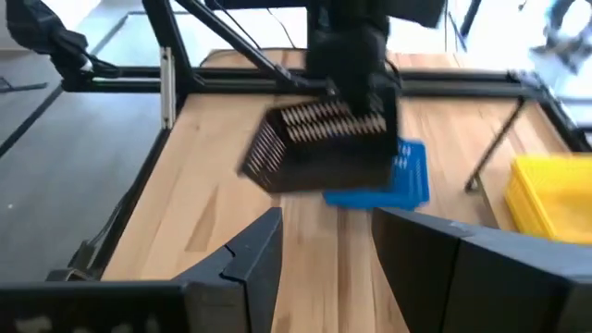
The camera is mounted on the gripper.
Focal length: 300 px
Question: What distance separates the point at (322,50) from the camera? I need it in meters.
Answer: I'd say 0.241m.

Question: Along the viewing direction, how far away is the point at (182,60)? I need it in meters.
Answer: Looks like 0.577m.

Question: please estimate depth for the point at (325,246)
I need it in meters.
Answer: That's 0.413m.

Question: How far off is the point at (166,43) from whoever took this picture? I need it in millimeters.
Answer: Its depth is about 548mm.

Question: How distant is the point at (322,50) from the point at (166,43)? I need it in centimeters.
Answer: Best guess: 42.8cm.

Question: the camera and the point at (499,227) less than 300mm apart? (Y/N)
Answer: N.

